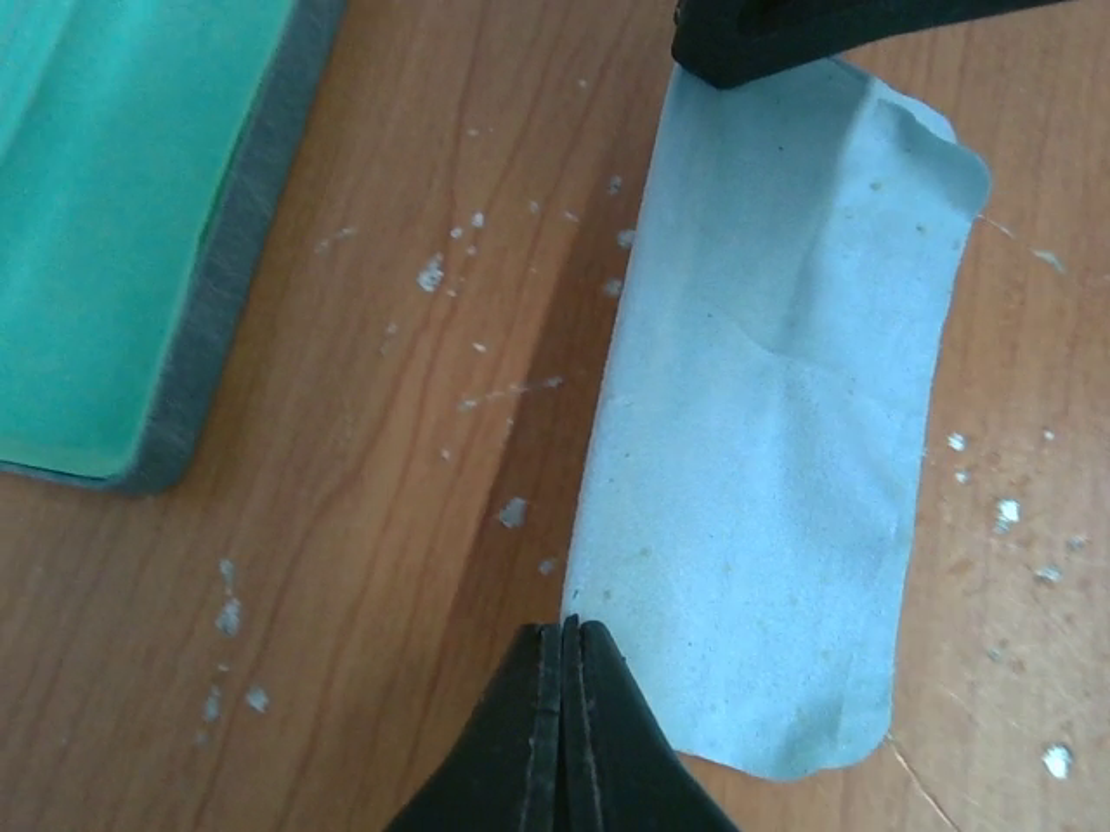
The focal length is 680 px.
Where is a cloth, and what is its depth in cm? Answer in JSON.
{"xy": [781, 435], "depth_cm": 12.8}
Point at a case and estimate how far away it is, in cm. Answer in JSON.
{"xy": [122, 208], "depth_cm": 16.2}
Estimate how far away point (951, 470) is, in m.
0.13
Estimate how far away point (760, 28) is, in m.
0.12
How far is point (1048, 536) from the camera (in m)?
0.12
